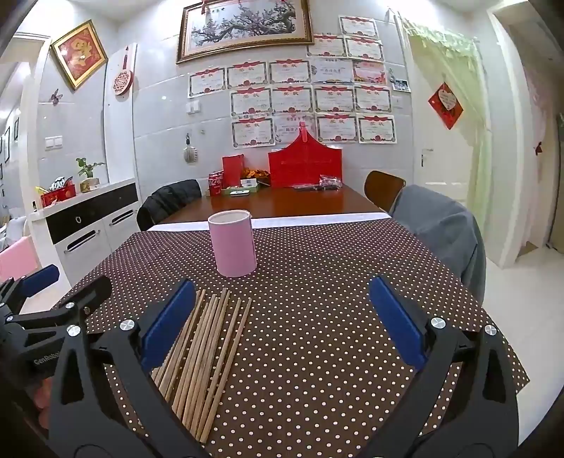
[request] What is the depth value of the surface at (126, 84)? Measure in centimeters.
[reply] About 110.1 centimeters.
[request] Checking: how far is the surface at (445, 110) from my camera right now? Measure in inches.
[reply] The depth is 50.5 inches.
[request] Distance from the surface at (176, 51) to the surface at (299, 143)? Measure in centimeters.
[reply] About 120.8 centimeters apart.
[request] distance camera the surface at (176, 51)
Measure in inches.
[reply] That's 43.8 inches.
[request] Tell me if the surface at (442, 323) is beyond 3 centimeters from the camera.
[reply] Yes
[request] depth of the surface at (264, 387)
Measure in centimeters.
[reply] Roughly 17.6 centimeters from the viewpoint.
